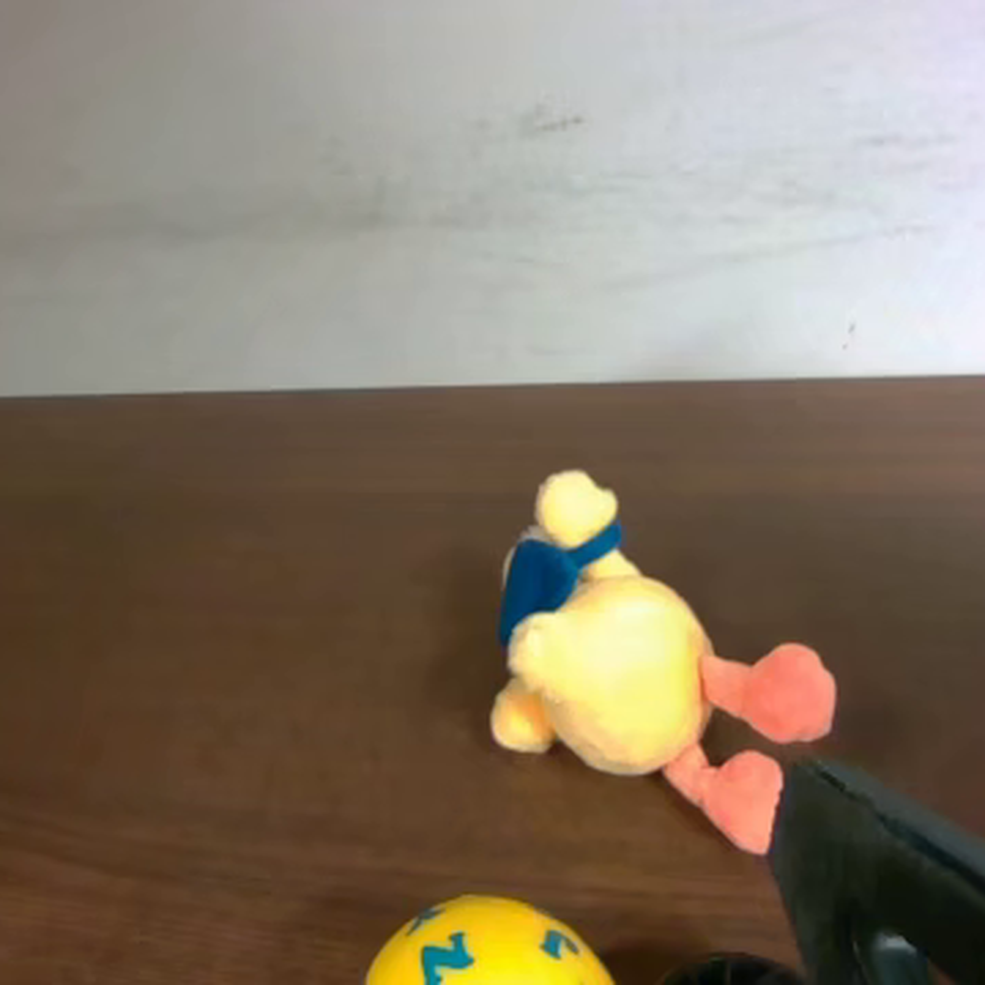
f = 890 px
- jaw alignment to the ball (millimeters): right by 28, down by 106
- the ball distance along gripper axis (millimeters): 64
